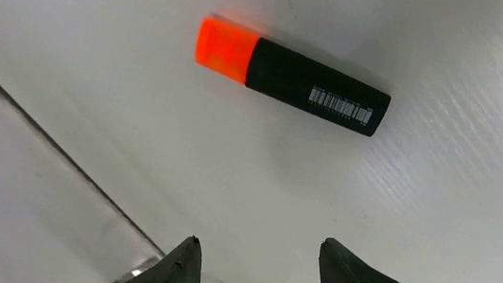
In a straight line, how far is the orange-capped highlighter at (229,49) from the fingertips?
a: 16.5 cm
b: 25.7 cm
c: 40.1 cm
d: 10.6 cm
d
